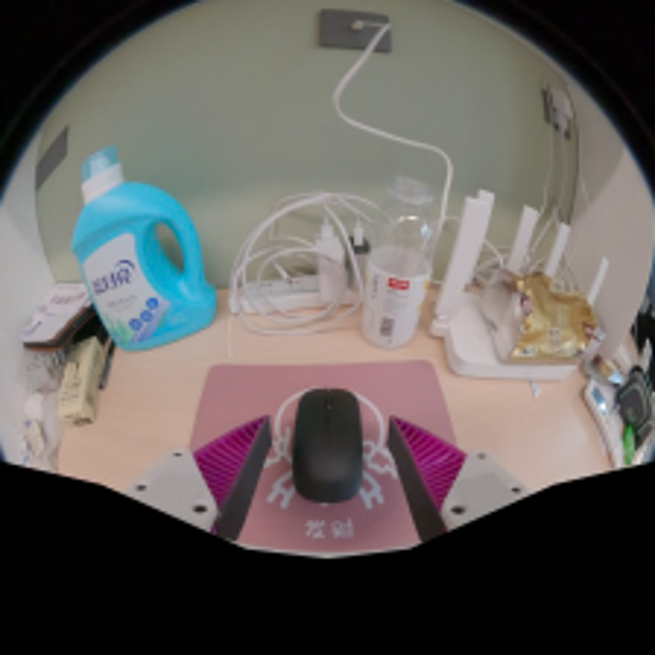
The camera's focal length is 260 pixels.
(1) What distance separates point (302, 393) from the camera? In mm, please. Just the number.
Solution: 253
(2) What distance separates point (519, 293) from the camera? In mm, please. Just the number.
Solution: 213
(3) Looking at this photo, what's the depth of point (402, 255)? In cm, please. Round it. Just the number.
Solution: 21
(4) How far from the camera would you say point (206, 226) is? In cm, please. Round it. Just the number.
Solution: 31
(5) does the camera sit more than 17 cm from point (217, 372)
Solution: Yep.
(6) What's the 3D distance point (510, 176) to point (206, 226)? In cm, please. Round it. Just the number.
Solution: 46
